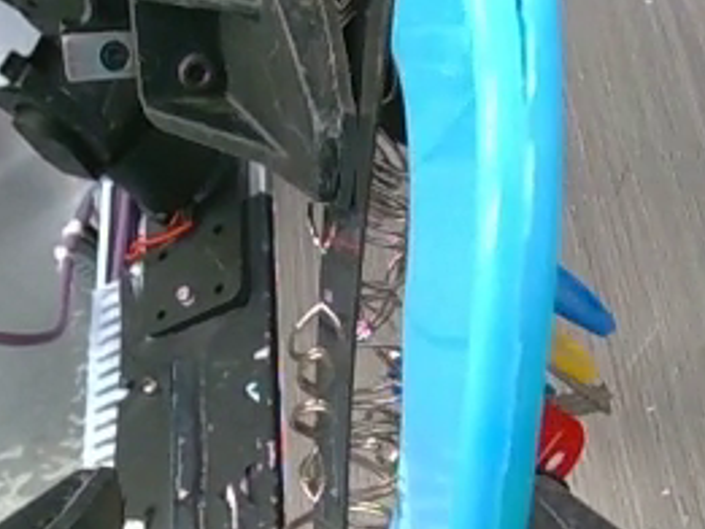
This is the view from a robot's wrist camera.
| camera proximity the spot at (330,157) vs the spot at (619,39) | the spot at (330,157) |
| distance from camera to the spot at (614,352) | 432mm |
| the spot at (700,85) camera distance | 472mm |
| the spot at (438,260)-the spot at (49,452) closer to camera | the spot at (438,260) |
| the spot at (525,387) depth (from camera) | 70mm |
